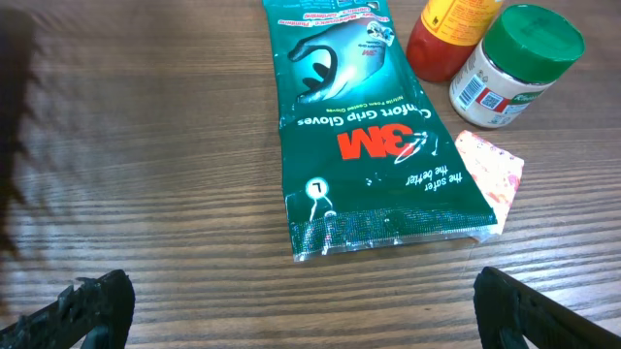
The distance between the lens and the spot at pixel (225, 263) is 8 in.
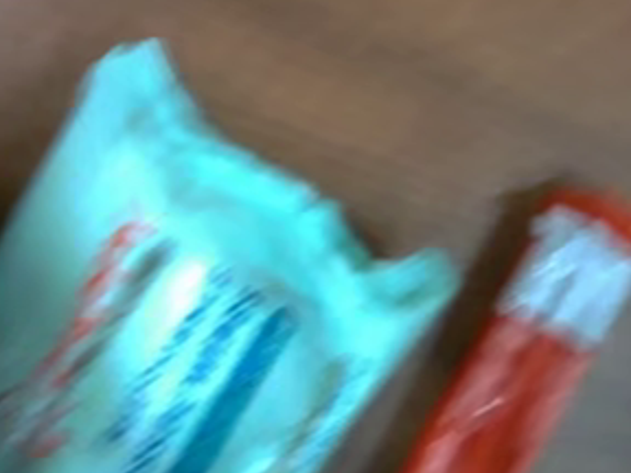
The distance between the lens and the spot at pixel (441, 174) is 6 in.
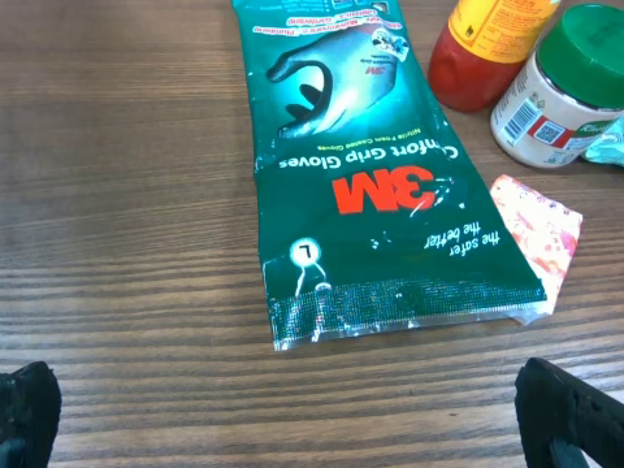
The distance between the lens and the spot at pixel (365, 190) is 9 in.
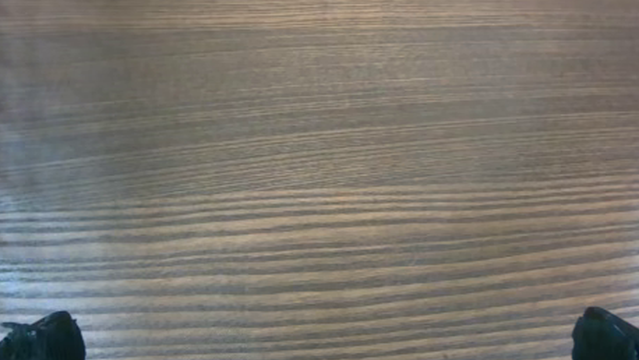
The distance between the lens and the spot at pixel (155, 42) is 11 in.
